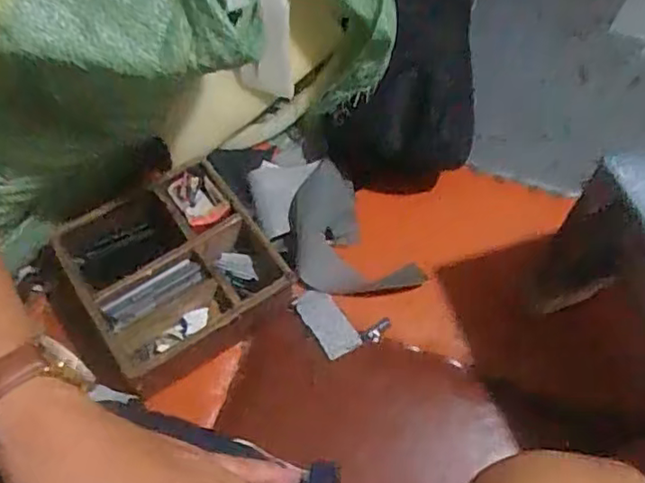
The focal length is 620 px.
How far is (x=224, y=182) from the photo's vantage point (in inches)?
31.07

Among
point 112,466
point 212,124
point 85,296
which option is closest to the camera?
point 112,466

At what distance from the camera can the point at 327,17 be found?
0.799 meters

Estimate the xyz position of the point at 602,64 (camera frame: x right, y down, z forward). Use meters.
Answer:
(0.458, -0.290, 1.007)

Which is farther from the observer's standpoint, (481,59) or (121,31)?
(481,59)

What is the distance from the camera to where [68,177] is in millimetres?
689

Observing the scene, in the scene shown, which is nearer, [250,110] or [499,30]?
[250,110]

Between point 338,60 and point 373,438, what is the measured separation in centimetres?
48.6

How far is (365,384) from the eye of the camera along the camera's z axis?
2.495ft

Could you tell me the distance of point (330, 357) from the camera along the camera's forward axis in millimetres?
768

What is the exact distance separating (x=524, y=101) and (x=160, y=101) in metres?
0.661

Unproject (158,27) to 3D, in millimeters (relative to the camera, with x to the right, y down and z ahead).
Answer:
(-135, -176, 506)

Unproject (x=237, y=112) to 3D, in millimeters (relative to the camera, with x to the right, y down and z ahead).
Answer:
(-117, -178, 849)

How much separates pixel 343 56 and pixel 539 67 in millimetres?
415

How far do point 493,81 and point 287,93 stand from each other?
44.3cm

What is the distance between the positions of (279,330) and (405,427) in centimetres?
19.4

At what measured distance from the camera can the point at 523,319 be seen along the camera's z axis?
72.3 cm

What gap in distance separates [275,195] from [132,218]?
0.609 ft

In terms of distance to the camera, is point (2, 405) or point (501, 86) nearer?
point (2, 405)

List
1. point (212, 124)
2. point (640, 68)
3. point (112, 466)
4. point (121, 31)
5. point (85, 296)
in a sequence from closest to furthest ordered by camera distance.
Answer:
point (112, 466), point (121, 31), point (85, 296), point (212, 124), point (640, 68)

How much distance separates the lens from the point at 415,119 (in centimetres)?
80.8

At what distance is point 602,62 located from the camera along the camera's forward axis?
39.65 inches

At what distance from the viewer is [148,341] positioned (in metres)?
0.719
